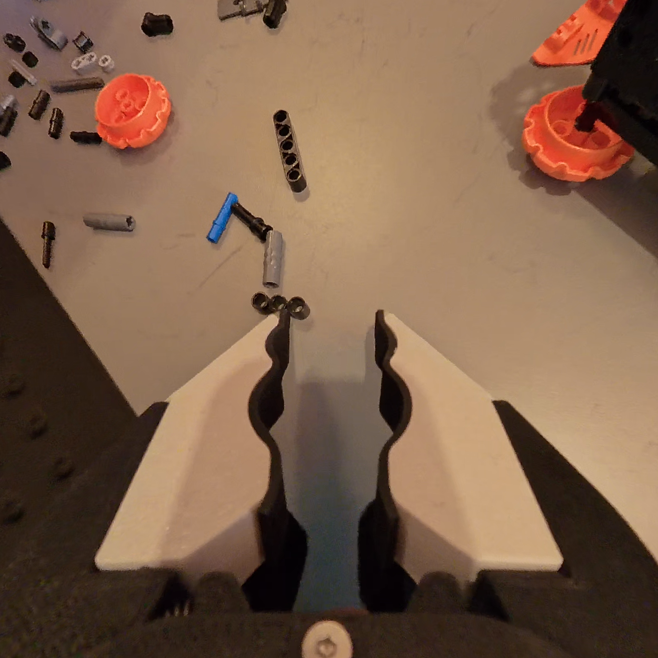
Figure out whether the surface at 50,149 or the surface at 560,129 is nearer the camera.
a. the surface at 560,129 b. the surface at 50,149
a
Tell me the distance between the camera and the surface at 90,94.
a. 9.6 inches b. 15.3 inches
a
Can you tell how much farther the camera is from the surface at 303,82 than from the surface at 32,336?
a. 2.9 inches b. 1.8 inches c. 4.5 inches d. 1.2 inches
d
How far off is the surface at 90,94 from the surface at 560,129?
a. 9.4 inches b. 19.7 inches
a
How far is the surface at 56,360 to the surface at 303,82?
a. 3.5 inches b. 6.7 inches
b
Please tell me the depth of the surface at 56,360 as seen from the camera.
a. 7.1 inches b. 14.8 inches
a
